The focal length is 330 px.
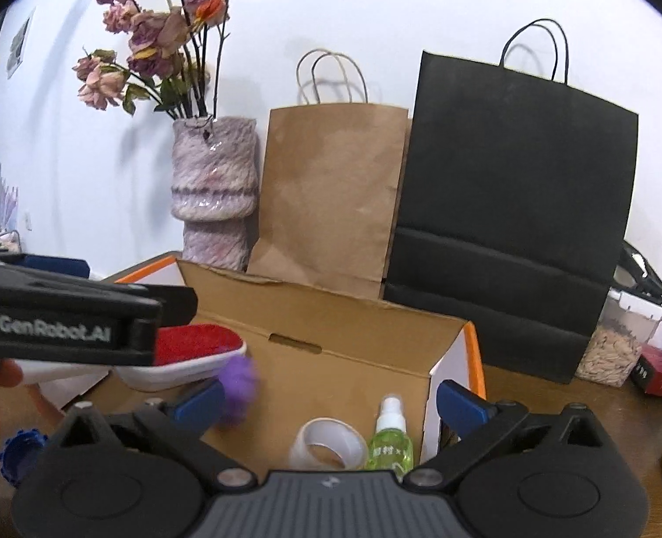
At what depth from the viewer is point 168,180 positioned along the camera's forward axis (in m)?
0.59

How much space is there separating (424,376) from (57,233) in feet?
4.10

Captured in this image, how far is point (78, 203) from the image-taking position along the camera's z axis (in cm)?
75.3

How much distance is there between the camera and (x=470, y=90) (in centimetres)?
27.2

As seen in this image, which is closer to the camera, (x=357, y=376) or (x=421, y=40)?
(x=357, y=376)

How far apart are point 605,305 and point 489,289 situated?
15.1 cm

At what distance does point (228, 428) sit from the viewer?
0.22 metres

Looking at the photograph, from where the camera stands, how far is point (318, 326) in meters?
0.32

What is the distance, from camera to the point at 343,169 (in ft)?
1.26

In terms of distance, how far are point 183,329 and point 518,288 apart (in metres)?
0.33

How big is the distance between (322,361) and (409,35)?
0.44m

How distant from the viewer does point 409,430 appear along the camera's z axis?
23.2 cm

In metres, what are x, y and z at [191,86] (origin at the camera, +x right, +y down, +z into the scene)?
(-0.196, -0.267, 0.384)

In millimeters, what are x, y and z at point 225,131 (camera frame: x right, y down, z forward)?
(-139, -187, 392)

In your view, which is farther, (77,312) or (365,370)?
(365,370)

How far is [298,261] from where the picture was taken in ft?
1.42

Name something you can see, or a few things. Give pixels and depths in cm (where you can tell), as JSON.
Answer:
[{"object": "green spray bottle", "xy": [390, 444], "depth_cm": 18.3}, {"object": "blue bottle cap", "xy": [20, 455]}]

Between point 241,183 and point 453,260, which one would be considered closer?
point 453,260
